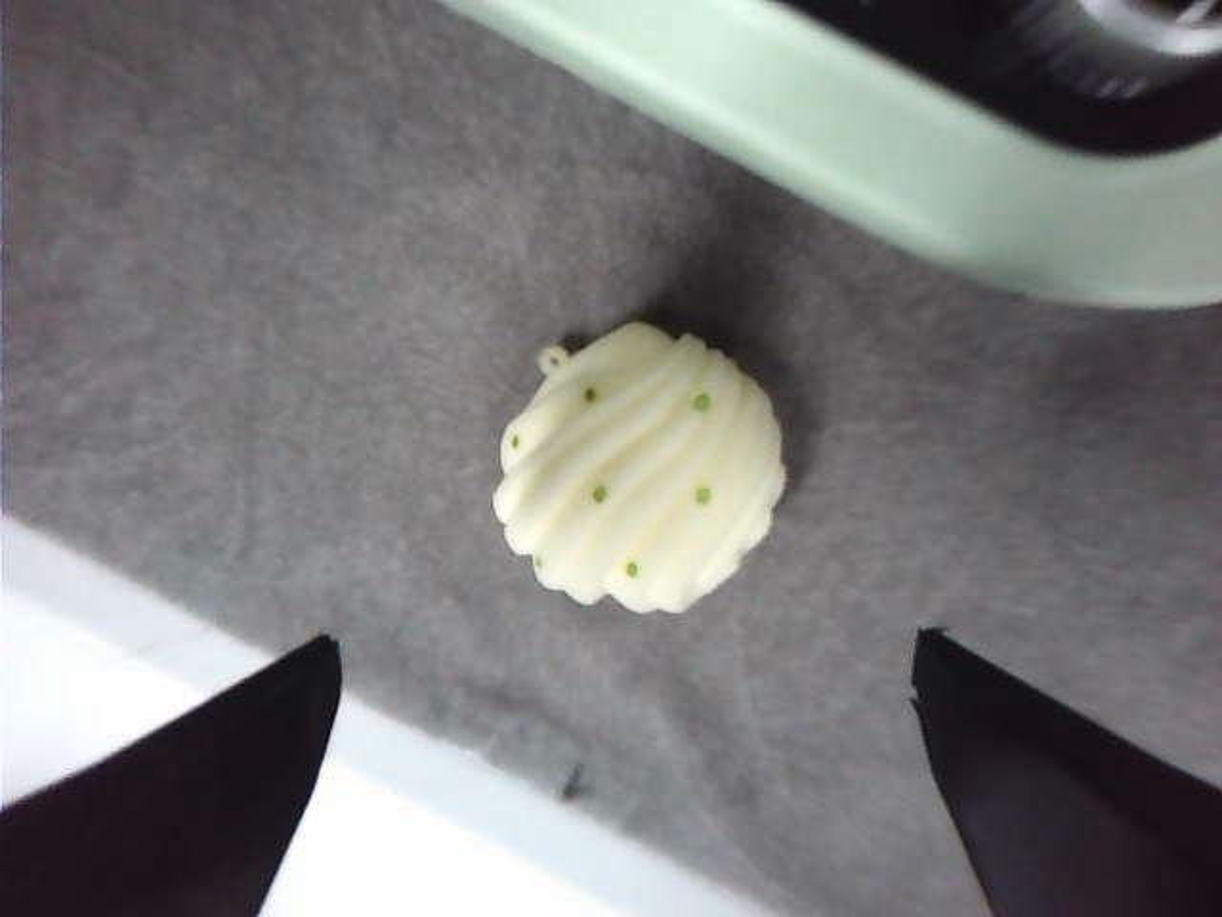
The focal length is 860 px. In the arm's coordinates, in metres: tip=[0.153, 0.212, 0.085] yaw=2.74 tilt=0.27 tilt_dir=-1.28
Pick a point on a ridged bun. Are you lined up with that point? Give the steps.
Ridged bun: at (644, 465)
Spot straight below the gripper: (665, 583)
Offset right in the picture ≈ -0.004 m
Offset up in the picture ≈ 0.022 m
Picture right, in the arm's axes = (cos(yaw), sin(yaw)) = (cos(2.74), sin(2.74)) = (-0.920, 0.391)
Picture up, in the arm's axes = (-sin(yaw), cos(yaw)) = (-0.391, -0.920)
Move = offset right · picture right + offset up · picture up = -0.004 · (-0.920, 0.391) + 0.022 · (-0.391, -0.920) = (-0.005, -0.022) m
Goal = tip + move = (0.153, 0.212) + (-0.005, -0.022) = (0.148, 0.190) m
Length of the move = √((-0.005)² + (-0.022)²) = 0.023 m
Lined up (within 0.02 m)? 0.023 ≥ 0.02, so no
